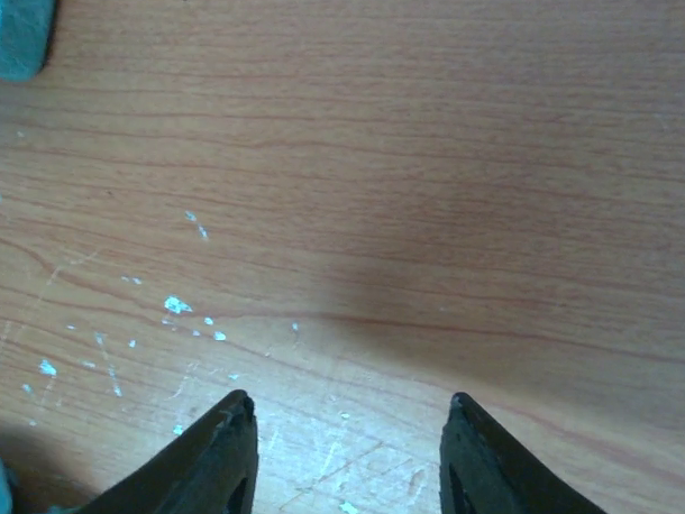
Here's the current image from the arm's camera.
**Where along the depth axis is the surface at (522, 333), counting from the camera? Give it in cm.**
about 11.0 cm

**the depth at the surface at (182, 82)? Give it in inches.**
about 4.9 in

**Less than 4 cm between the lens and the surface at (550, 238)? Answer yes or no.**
no

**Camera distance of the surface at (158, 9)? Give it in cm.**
about 12.5 cm

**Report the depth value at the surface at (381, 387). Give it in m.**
about 0.120 m

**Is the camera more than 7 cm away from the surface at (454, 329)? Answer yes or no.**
yes

